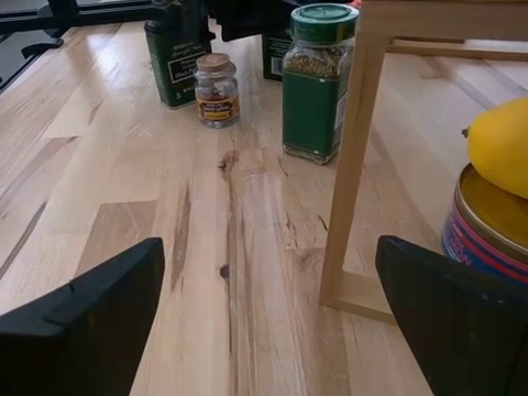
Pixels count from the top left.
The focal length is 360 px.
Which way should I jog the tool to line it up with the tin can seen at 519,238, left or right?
right
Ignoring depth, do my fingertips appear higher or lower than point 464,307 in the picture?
higher
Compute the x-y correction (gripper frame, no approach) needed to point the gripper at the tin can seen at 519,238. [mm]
right by 121 mm, then down by 20 mm
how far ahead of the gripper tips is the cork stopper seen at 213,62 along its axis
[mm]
237 mm
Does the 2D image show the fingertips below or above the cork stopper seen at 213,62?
below
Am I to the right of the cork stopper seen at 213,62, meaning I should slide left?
yes
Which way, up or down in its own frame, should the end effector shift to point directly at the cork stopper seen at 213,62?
up
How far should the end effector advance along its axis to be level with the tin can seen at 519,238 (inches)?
2.1 in
